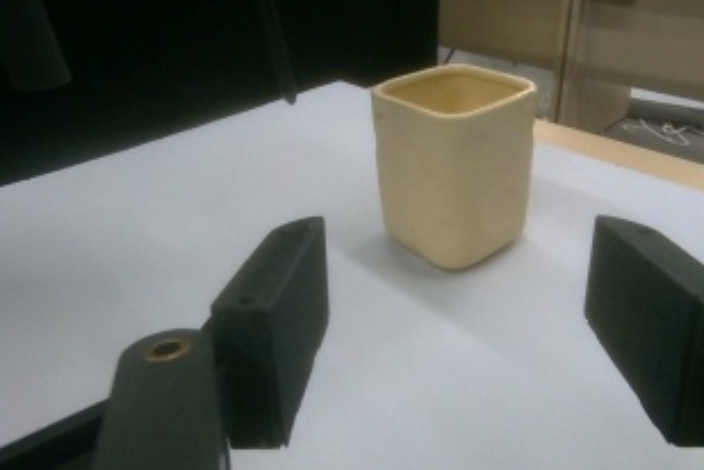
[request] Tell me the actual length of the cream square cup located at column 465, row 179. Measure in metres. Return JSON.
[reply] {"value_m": 0.14}
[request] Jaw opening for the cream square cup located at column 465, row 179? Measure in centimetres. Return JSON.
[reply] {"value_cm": 9}
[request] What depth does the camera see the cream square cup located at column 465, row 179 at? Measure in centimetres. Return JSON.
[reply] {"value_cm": 28}
